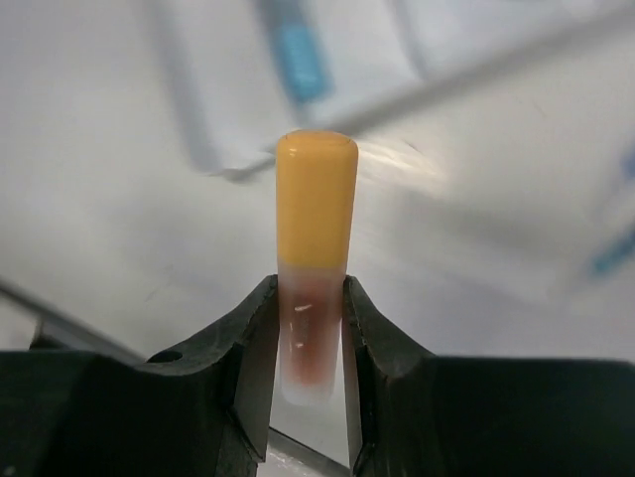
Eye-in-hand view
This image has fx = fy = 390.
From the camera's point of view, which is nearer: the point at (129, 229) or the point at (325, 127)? point at (325, 127)
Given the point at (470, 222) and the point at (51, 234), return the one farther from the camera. point at (51, 234)
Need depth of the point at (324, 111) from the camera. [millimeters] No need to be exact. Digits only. 278
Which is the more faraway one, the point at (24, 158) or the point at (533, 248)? point at (24, 158)
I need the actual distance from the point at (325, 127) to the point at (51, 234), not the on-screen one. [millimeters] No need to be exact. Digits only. 288
